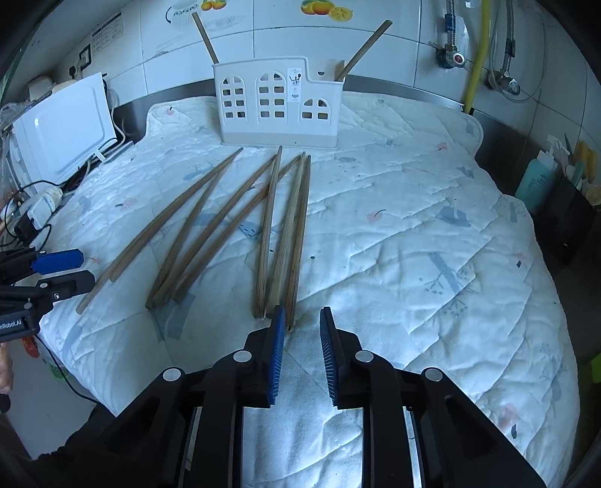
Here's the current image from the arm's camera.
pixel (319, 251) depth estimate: 179 millimeters
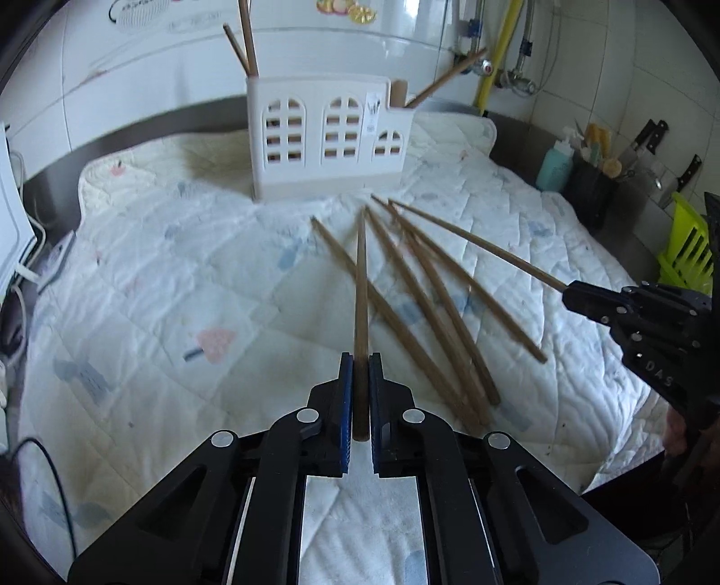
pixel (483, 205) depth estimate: 345 millimeters
